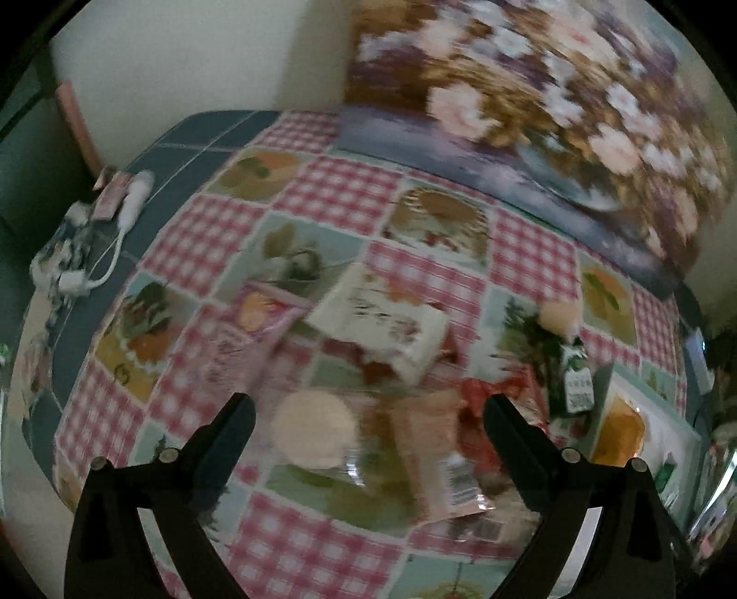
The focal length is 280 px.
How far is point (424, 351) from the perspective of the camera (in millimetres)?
185

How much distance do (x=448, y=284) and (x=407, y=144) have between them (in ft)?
0.66

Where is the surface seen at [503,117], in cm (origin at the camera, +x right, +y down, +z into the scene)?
(15.8, -23.1, 24.0)

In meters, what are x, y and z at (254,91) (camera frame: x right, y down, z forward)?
(-0.219, -0.437, 0.387)

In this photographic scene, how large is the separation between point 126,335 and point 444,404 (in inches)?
12.22

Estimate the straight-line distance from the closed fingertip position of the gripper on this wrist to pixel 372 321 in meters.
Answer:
0.07

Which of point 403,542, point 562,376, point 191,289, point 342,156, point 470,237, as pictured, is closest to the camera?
point 403,542

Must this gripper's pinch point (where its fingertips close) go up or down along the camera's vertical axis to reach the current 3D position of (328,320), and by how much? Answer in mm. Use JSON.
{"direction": "up", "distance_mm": 32}

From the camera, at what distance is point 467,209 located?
0.30m

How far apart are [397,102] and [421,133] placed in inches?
2.00

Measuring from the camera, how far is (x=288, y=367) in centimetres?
21.8

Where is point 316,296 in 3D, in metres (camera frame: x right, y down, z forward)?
(-0.044, -0.017, 0.246)

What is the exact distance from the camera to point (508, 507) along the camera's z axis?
155 millimetres

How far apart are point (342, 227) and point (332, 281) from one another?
0.216 ft

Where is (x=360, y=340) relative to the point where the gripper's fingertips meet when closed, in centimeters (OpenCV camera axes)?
(-0.4, -1.9, 5.6)

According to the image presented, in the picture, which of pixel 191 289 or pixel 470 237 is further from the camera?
pixel 470 237

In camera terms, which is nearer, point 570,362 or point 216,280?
point 570,362

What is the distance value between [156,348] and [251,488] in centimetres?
15.7

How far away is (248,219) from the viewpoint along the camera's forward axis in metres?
0.28

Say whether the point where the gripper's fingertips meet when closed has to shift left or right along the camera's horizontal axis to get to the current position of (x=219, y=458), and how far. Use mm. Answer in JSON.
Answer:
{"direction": "left", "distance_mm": 48}

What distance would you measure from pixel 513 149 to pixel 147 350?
45.7 cm

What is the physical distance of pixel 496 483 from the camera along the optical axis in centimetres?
16.8

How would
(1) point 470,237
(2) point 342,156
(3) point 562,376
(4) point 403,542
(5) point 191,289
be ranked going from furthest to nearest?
(2) point 342,156
(1) point 470,237
(5) point 191,289
(3) point 562,376
(4) point 403,542

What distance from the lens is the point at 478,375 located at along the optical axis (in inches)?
8.73

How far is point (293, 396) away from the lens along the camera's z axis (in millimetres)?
176

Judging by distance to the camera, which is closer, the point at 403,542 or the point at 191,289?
the point at 403,542

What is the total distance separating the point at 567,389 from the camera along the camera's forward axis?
0.629 feet
